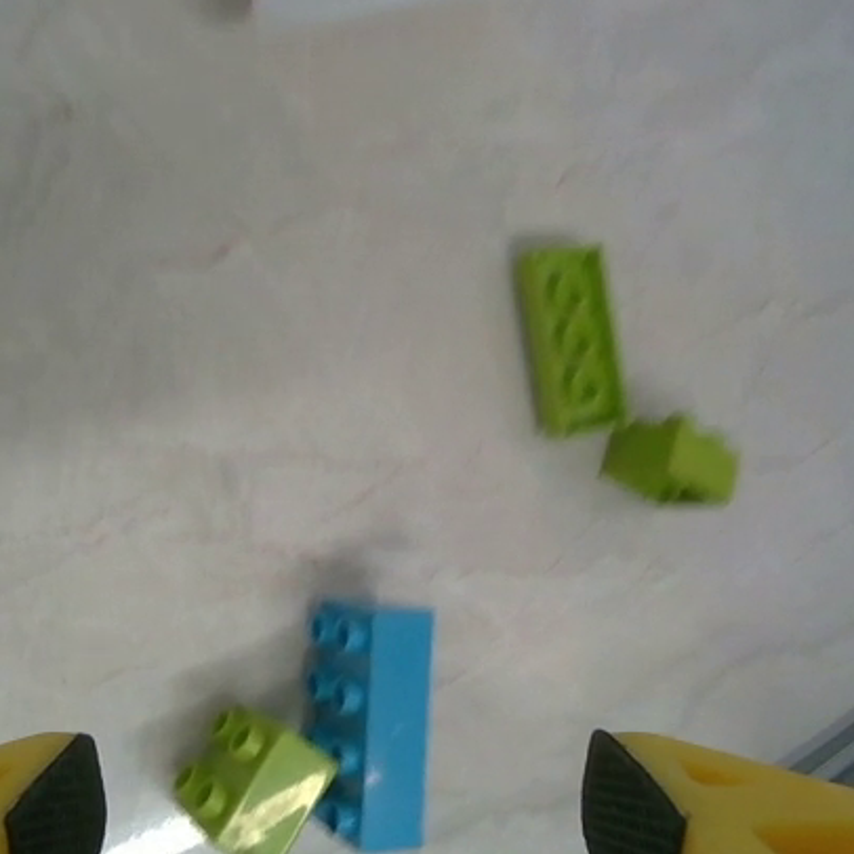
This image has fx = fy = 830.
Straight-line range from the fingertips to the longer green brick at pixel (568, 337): 8.6 inches.
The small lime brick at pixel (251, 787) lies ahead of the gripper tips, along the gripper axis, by 3.0 inches.
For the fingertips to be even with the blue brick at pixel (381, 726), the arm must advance 3.8 inches.
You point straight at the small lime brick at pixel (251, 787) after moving 0.8 inches to the left and 3.3 inches down.
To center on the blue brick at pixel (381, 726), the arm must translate right.
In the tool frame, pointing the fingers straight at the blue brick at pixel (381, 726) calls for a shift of 0.4 inches to the right and 3.3 inches down.
